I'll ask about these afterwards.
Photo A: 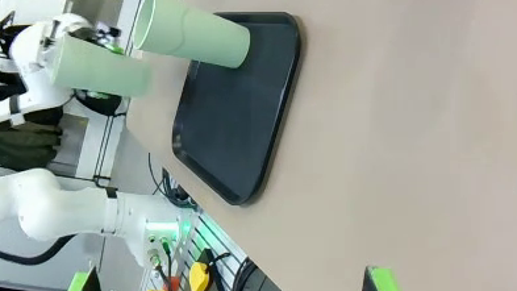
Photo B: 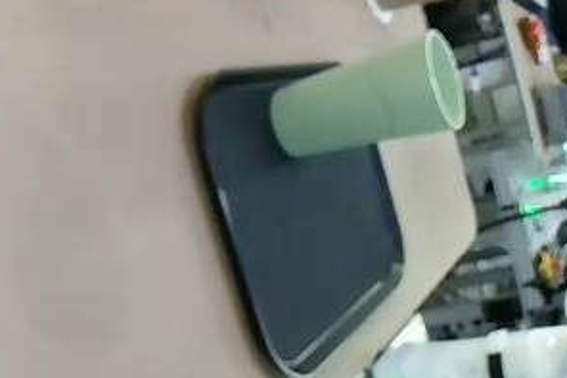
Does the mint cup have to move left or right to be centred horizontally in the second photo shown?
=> left
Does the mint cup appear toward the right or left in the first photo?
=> left
